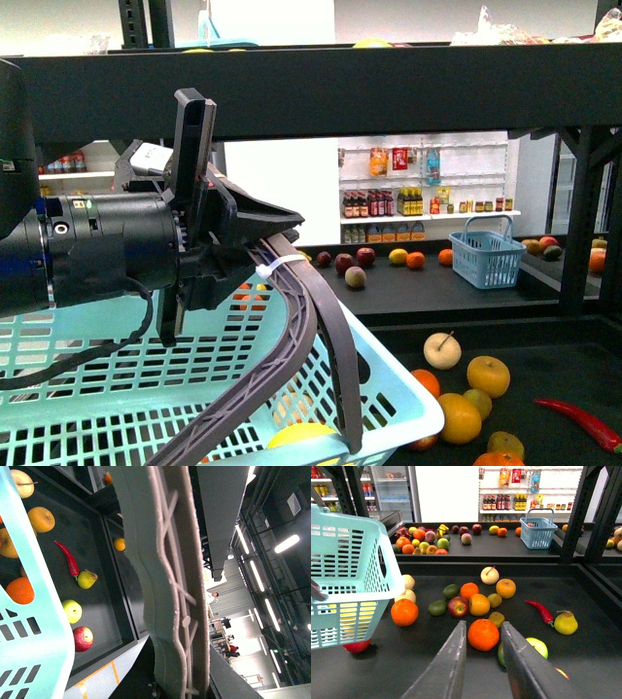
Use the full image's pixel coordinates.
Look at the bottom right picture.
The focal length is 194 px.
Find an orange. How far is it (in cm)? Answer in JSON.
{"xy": [483, 641], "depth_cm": 57.3}
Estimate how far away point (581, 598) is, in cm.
83.8
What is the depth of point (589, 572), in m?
0.95
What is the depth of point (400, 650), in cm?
61.3
